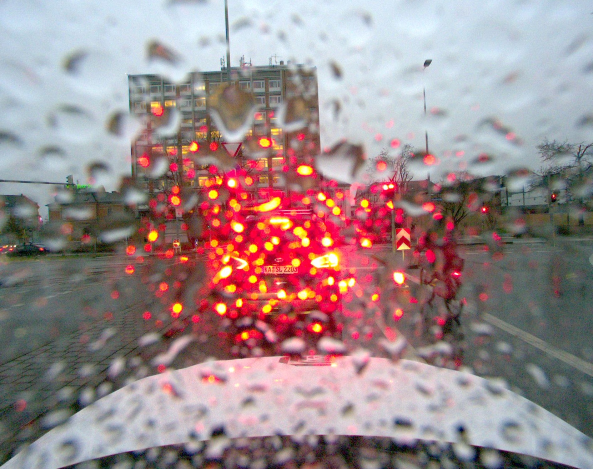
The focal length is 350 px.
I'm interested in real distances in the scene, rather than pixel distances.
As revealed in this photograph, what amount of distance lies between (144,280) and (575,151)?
177 feet

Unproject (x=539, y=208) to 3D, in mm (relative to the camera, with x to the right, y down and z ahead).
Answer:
(37949, -4002, 53246)

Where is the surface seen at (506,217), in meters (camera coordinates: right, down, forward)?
(32.88, -2.66, 53.49)

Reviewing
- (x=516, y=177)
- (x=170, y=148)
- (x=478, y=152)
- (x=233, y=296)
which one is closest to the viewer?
(x=233, y=296)

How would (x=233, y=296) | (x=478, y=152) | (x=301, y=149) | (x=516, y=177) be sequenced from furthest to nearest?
(x=516, y=177) > (x=301, y=149) > (x=478, y=152) > (x=233, y=296)

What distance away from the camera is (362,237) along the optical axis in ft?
41.7

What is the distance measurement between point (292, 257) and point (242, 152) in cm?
867

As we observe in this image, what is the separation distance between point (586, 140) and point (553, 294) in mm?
51138

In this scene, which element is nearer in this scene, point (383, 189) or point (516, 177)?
point (383, 189)

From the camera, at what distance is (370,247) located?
1267cm

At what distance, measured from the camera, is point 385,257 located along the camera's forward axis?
41.1 ft

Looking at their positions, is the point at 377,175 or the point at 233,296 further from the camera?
the point at 377,175

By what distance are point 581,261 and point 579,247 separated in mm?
5207

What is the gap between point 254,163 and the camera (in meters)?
12.8

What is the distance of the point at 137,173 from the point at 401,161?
3002 inches

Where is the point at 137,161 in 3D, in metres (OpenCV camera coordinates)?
(-35.96, -16.34, 78.54)

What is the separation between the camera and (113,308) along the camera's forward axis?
689cm

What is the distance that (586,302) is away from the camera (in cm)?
639

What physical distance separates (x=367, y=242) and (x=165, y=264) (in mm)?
20991

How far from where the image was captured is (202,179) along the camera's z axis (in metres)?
12.6

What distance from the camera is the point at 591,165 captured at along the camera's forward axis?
39.9 m

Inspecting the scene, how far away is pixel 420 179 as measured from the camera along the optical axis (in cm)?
1210
